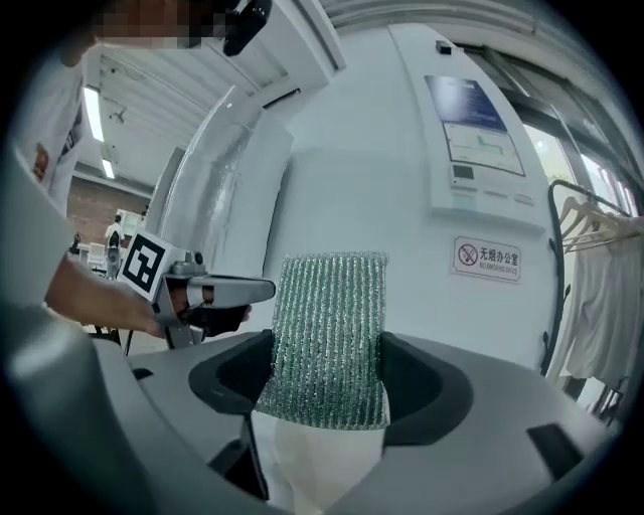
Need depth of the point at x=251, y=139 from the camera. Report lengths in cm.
43.8 cm.

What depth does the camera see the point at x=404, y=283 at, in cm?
42.3 cm.

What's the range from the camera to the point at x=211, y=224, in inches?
15.4 in.

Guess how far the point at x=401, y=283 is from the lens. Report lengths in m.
0.425 m.

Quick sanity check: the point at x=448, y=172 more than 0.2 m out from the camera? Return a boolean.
True

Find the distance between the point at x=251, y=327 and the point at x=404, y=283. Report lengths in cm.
52.9 cm.

